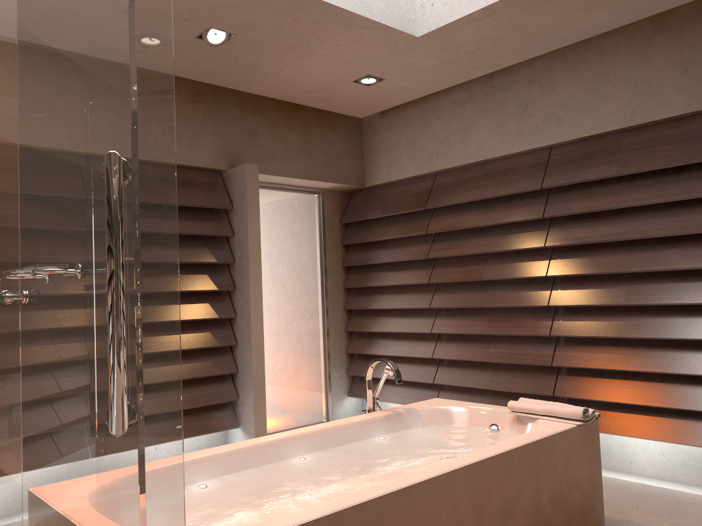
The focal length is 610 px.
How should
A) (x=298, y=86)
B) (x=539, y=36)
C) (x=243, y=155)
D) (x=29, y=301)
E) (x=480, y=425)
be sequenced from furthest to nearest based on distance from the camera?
(x=243, y=155) > (x=298, y=86) > (x=539, y=36) > (x=480, y=425) > (x=29, y=301)

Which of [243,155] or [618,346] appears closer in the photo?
[618,346]

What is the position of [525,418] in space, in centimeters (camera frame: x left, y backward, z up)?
(-79, -275, -70)

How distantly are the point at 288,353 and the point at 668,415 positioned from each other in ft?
9.02

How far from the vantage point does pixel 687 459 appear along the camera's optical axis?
3427 millimetres

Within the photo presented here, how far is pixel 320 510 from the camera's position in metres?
1.62

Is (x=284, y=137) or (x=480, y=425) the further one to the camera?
(x=284, y=137)

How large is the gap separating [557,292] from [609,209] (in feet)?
2.02

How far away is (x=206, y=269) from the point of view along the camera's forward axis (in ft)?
13.7

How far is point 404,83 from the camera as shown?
4.15 m

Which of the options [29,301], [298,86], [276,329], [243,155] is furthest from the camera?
[276,329]

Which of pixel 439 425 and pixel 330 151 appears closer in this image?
pixel 439 425

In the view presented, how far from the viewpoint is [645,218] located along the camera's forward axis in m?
3.49

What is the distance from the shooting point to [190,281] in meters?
4.03

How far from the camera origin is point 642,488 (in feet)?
10.4

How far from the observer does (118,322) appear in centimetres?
84

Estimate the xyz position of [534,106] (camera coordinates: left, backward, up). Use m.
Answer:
(-1.22, -4.04, 1.04)

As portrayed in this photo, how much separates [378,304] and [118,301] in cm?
424

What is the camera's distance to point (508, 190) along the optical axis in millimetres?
4107

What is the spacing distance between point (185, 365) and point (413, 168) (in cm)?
229

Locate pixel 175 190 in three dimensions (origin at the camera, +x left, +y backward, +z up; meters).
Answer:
(0.27, -0.95, 0.11)

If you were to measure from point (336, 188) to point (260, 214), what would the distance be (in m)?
0.76

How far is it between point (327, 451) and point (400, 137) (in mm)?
3034
